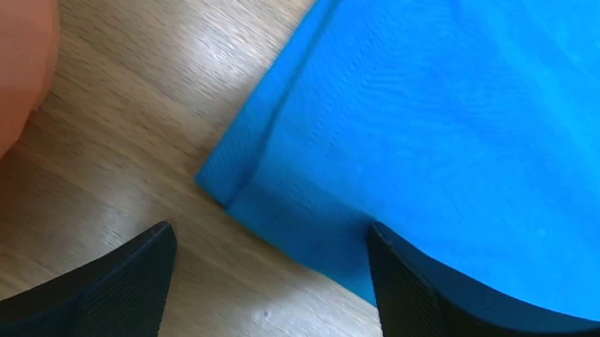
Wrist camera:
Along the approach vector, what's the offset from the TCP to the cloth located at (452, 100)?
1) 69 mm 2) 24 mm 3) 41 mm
3
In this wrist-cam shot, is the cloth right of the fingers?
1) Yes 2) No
1
